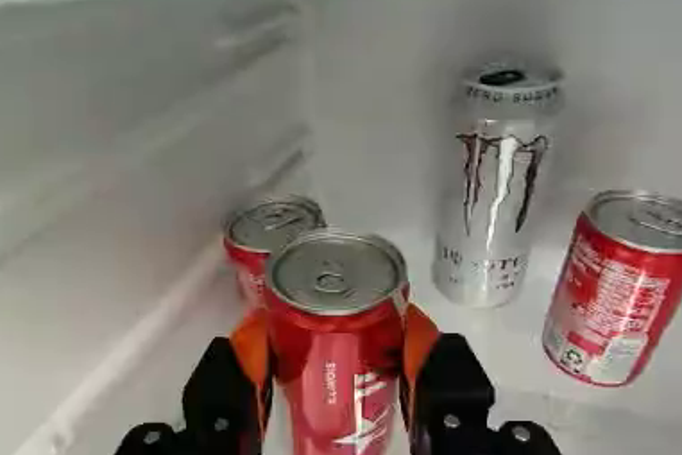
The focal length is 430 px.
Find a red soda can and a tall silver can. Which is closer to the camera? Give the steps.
Red soda can: pixel (337, 378), depth ≈ 14.0 cm
Tall silver can: pixel (493, 185), depth ≈ 24.6 cm
Depths: 14.0 < 24.6
Answer: red soda can
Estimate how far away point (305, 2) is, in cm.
28.9
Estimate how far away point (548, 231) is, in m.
0.316
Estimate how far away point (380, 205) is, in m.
0.355
